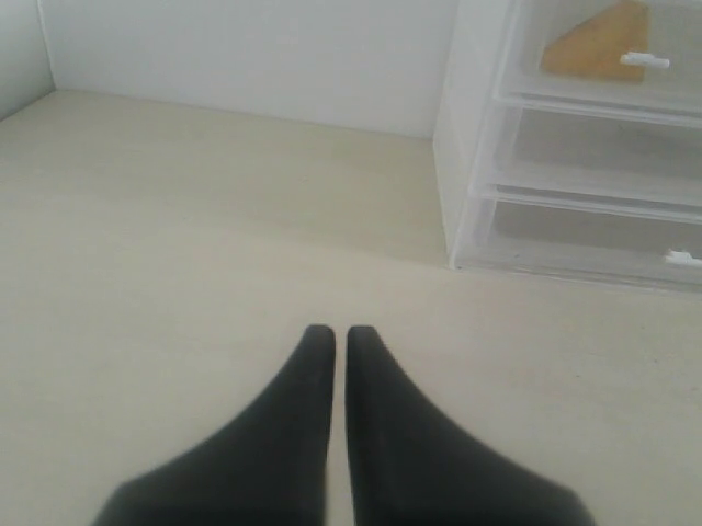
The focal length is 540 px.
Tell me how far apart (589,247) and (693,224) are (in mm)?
78

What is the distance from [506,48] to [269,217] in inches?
10.10

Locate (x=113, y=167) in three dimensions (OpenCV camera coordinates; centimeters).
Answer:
(-24.8, -7.5, 57.3)

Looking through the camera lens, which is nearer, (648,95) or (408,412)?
(408,412)

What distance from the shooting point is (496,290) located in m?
0.455

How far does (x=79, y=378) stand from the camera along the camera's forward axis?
34.3 cm

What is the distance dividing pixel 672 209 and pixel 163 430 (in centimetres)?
40.6

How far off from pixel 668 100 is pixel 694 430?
0.225 m

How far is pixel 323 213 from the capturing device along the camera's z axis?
0.532 m

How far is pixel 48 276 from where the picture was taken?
1.380 feet

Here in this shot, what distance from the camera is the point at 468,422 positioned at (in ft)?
1.124

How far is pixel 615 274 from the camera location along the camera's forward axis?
47.5cm

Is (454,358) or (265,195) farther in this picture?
(265,195)

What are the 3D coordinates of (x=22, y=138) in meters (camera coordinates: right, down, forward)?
(-0.364, -0.112, 0.609)

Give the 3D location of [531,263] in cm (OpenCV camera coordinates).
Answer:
(16.2, 2.2, 48.0)

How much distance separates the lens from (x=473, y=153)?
1.444 ft

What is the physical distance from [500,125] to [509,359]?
176mm

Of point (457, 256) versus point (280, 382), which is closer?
point (280, 382)

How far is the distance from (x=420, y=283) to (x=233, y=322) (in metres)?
0.159

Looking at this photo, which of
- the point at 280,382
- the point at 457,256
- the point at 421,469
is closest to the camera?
the point at 421,469

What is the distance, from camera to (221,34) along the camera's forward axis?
665mm

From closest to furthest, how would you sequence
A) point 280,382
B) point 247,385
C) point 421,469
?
point 421,469 < point 280,382 < point 247,385

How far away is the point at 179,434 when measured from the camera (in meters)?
0.316
